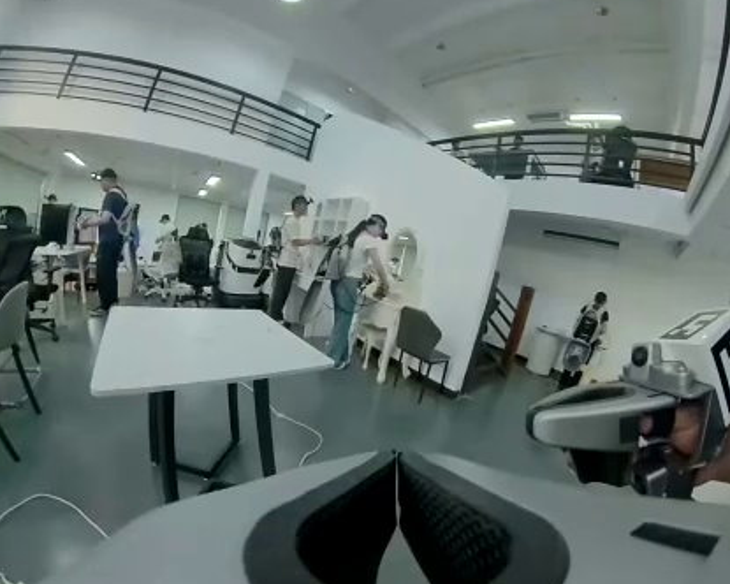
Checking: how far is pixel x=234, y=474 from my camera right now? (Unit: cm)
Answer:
About 112.1 centimeters
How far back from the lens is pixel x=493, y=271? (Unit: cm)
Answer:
About 229.0 centimeters
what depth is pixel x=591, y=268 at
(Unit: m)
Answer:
About 3.339 meters
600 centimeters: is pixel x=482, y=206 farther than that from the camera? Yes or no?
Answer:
No
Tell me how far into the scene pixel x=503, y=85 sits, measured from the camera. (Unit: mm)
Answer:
About 5032 millimeters
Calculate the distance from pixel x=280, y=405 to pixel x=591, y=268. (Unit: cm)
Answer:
About 461.5 centimeters
